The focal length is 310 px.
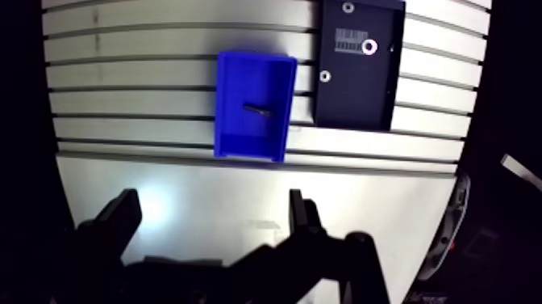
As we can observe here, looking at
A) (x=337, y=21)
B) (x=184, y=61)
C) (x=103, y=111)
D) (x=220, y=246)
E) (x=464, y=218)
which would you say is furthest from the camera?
(x=464, y=218)

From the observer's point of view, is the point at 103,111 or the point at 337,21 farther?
the point at 103,111

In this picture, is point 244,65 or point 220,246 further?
point 220,246

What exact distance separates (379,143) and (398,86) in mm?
104

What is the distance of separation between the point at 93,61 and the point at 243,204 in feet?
1.210

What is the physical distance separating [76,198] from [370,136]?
58.6 cm

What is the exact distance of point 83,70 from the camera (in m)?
0.449

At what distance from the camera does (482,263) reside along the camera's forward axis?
1.978 metres

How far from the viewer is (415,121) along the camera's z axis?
1.616ft

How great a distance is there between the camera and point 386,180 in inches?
20.92

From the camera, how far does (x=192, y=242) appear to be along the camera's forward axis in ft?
1.942

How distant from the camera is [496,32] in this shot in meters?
1.216

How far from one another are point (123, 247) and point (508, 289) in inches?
134.42

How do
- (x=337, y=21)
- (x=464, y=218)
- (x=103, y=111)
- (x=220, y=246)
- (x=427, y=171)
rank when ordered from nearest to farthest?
(x=337, y=21)
(x=103, y=111)
(x=427, y=171)
(x=220, y=246)
(x=464, y=218)

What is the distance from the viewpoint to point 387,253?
1.994 feet

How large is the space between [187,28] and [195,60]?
0.052m

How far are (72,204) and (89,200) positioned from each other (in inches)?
2.17

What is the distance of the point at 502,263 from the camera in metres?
1.999

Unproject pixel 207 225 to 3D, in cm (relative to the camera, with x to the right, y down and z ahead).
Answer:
(-11.4, 12.5, 57.4)

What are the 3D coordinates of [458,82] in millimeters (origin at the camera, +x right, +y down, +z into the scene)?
(337, -138, 458)

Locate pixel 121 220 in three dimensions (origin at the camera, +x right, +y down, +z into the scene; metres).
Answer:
(-0.075, 0.031, 0.144)

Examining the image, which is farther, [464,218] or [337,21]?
[464,218]

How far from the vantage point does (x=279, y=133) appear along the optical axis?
0.461 metres
